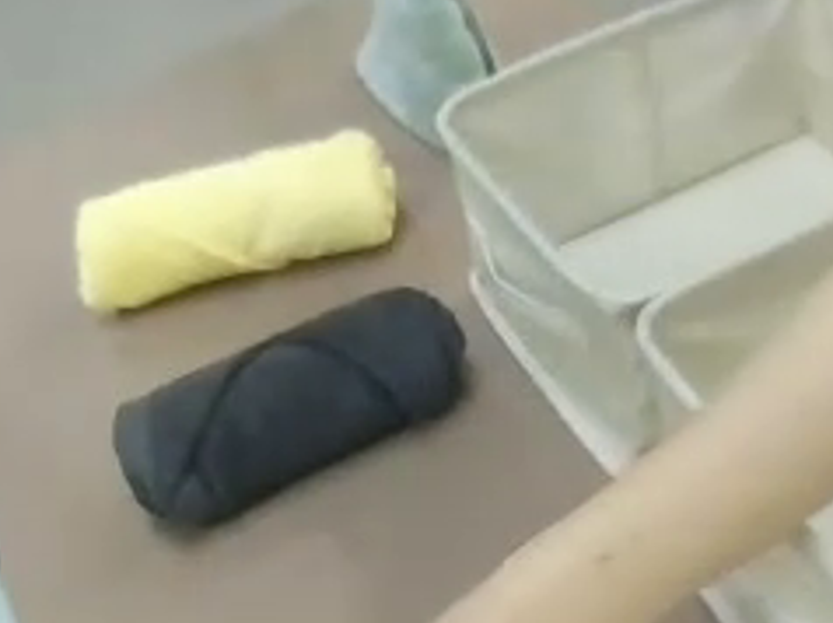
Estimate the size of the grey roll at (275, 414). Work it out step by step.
Real size ≈ 20.8 cm
Endpoints: (131, 482), (461, 328)
Apparent size = √((461 − 131)² + (482 − 328)²) = 364 px
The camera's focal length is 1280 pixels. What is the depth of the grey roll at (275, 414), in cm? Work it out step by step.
Distance from the camera = focal length × real size / apparent size = 1280 × 20.8 / 364 = 73.1 cm
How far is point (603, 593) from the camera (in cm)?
47.9
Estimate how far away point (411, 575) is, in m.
0.694
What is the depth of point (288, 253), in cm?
85.4
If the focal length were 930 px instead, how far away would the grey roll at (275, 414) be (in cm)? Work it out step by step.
Distance from the camera = focal length × real size / apparent size = 930 × 20.8 / 364 = 53.1 cm
